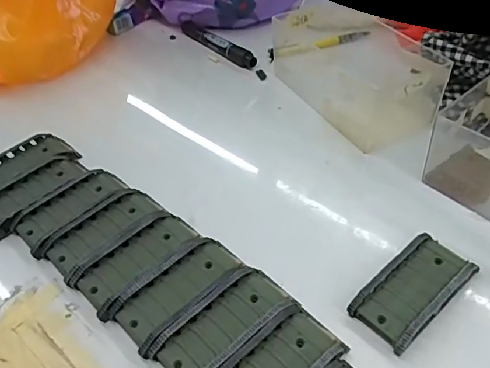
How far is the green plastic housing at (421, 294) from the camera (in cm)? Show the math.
Edge pixels: (448, 249), (373, 330)
Physical span across the view ≈ 7.7 cm
Span in the image = √((448 - 373)² + (330 - 249)²) = 110 px
Focal length ≈ 460 px
Depth = focal length · physical span / span in the image = 460 · 7.7 / 110 = 32.2 cm
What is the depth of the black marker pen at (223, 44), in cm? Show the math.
Edge pixels: (181, 26), (256, 64)
Physical span across the view ≈ 10.8 cm
Span in the image = √((256 - 181)² + (64 - 26)²) = 84 px
Depth = focal length · physical span / span in the image = 460 · 10.8 / 84 = 59.1 cm
